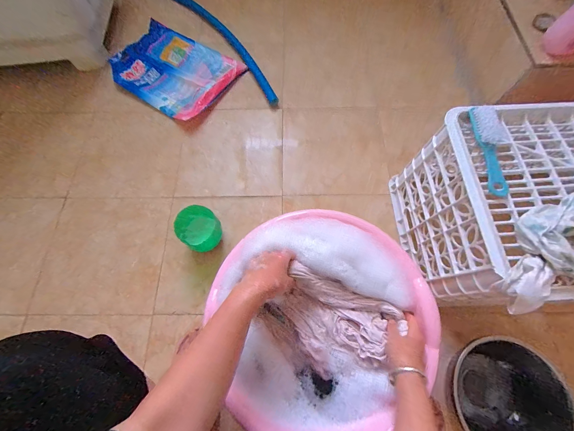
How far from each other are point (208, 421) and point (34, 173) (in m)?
0.907

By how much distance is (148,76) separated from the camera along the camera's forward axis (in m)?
0.841

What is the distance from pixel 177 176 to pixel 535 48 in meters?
1.010

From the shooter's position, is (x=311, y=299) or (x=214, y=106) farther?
(x=214, y=106)

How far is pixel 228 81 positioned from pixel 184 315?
0.707m

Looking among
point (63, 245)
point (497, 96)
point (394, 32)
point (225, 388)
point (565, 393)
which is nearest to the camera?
point (225, 388)

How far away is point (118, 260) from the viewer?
2.093 ft

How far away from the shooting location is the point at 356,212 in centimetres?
68.8

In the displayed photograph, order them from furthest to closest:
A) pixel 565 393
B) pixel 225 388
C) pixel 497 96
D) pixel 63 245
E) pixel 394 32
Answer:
1. pixel 394 32
2. pixel 497 96
3. pixel 63 245
4. pixel 565 393
5. pixel 225 388

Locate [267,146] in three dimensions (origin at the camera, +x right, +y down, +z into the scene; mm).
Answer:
(-57, -205, 750)

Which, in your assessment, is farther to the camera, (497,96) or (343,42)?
(343,42)

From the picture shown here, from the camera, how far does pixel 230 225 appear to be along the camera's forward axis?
65.4 cm

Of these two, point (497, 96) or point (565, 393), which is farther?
point (497, 96)

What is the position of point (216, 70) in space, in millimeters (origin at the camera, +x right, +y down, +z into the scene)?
(-231, -476, 828)

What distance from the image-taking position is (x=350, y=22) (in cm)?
96.2

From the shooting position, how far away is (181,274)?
24.40 inches

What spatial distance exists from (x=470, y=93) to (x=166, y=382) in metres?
1.033

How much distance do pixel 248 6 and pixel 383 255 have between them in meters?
1.175

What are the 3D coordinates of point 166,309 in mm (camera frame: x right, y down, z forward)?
(-283, 220, 594)

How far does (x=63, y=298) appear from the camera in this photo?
597 mm

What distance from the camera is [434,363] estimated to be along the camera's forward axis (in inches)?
15.99

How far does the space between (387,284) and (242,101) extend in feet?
2.218

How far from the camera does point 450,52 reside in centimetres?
86.4
